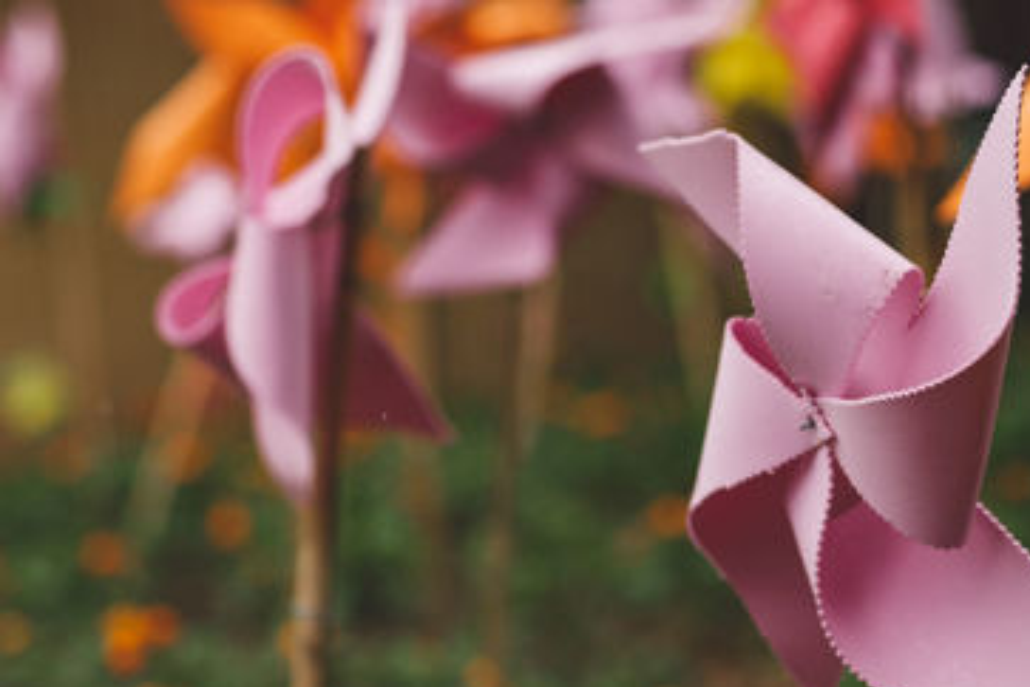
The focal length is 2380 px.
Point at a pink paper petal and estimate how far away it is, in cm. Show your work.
Location: (940, 361)
Opposite edges: (895, 520), (1020, 78)
Apparent size = √((1020 − 895)² + (520 − 78)²) = 459 px
Actual size ≈ 13.4 cm
Depth = focal length × actual size / apparent size = 2380 × 13.4 / 459 = 69.5 cm
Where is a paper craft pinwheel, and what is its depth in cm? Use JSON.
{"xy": [881, 452], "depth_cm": 70.1}
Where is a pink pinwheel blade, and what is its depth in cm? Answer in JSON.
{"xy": [966, 628], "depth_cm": 71.1}
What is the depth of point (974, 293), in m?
0.688
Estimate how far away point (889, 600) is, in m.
0.726
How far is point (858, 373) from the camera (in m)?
0.727
